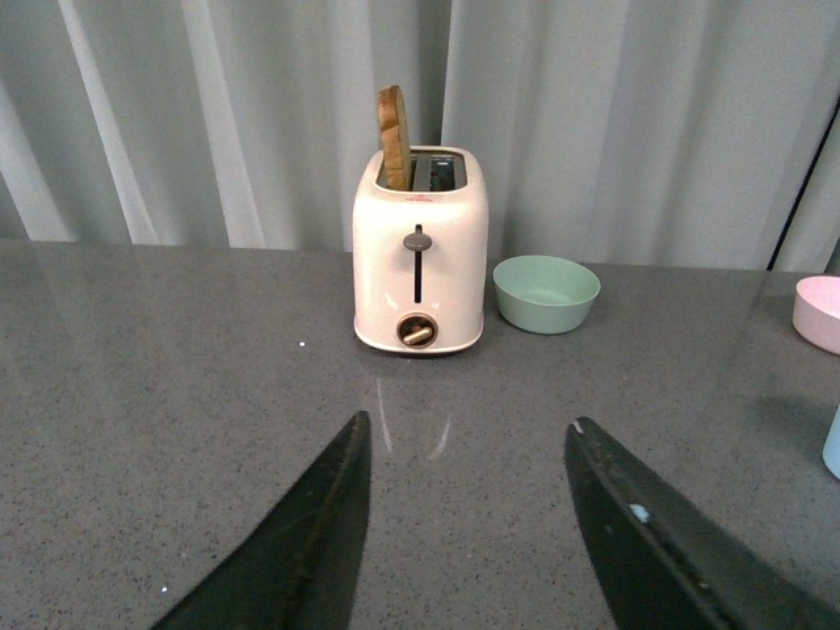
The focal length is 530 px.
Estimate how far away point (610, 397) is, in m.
0.490
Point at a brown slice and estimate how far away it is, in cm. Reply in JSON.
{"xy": [391, 108], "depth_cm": 48.3}
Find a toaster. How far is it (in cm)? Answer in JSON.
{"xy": [418, 236], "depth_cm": 43.8}
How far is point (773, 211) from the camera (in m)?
0.693
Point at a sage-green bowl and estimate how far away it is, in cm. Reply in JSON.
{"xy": [538, 285], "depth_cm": 65.4}
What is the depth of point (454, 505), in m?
0.380
